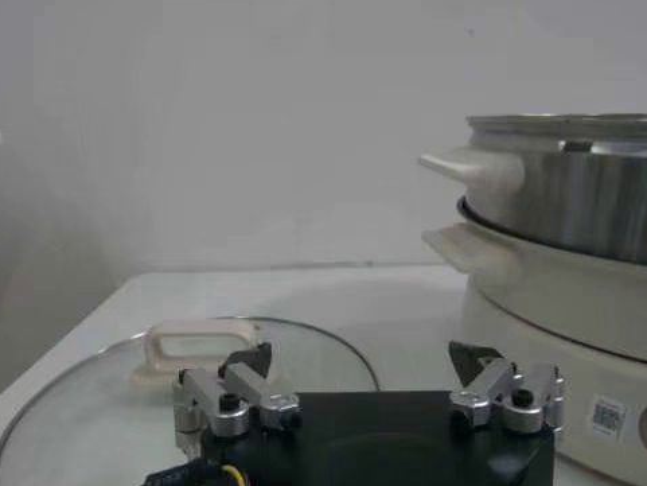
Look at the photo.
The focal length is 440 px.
which farther the steamer wall seen at <631, 198> or the lid seen at <108, 400>	lid
camera range to point <513, 177> (centimetres)	26.5
d(the lid seen at <108, 400>, the steamer wall seen at <631, 198>) (centimetres)	39.4
point <601, 23> distance to camera (centimetres)	57.0
depth at point <627, 108> (centimetres)	60.3
closest to lens, point <406, 440> or point <125, 243>	point <406, 440>
depth of point <419, 23> (centimetres)	56.9
camera depth of point <219, 27> (centimetres)	56.8
